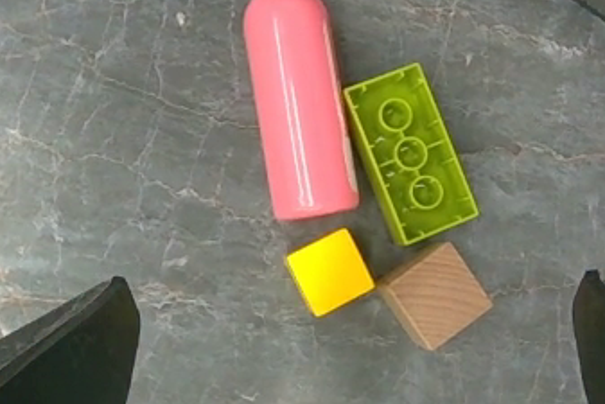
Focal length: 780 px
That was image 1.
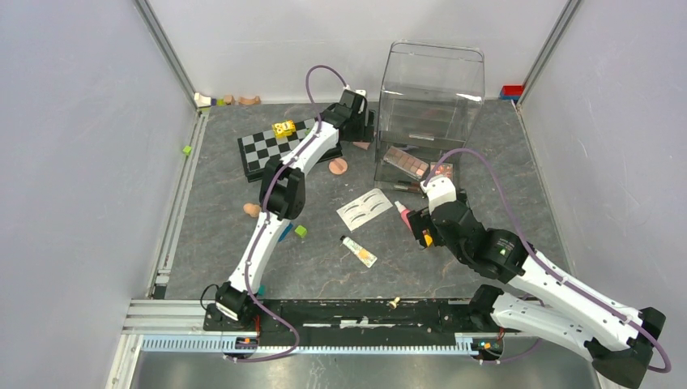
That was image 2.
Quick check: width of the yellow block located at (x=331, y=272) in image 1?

about 2.6 centimetres

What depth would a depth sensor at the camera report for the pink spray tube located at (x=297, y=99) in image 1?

about 28.4 centimetres

